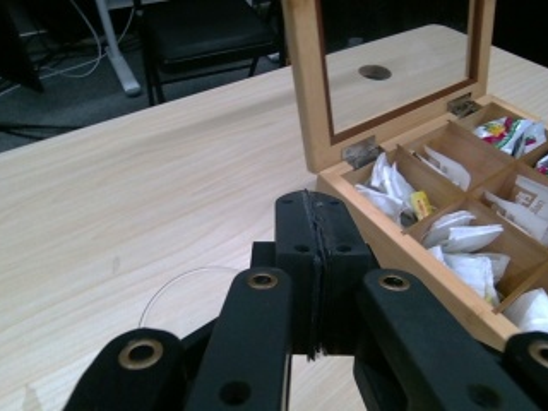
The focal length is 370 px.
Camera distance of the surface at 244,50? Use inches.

46.1 inches

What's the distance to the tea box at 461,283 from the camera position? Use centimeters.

22.5 centimeters

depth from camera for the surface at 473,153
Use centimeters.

33.6 centimeters

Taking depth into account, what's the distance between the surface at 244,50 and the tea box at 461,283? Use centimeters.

110.9 centimeters

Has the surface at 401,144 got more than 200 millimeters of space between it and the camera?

Yes

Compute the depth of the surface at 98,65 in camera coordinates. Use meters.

1.937 meters

